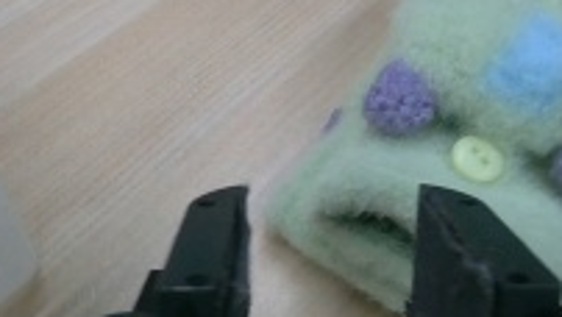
Query: What distance is there between the spot at (x=143, y=137) and the spot at (x=446, y=18), in metres?
Result: 0.089
Query: What distance is there between the spot at (x=198, y=304) and the spot at (x=107, y=9), in metres?
Result: 0.154
Query: What distance is there between the spot at (x=513, y=196) and the spot at (x=468, y=290), in metres?
Result: 0.053
